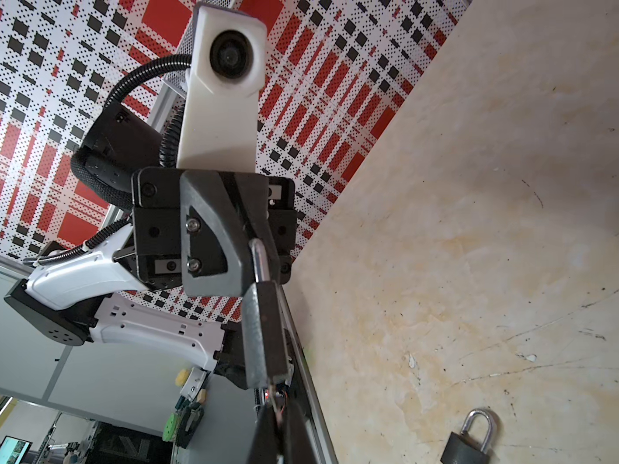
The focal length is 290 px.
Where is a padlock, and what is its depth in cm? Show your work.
Location: (261, 335)
Endpoints: (252, 239), (270, 386)
Apparent size = sqrt((270 - 252)^2 + (386 - 239)^2) = 148 px
Real size: about 4.9 cm
Depth = focal length * real size / apparent size = 290 * 4.9 / 148 = 9.6 cm
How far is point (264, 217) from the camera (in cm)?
14.1
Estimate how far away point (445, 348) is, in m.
0.326
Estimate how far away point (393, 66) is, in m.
0.660
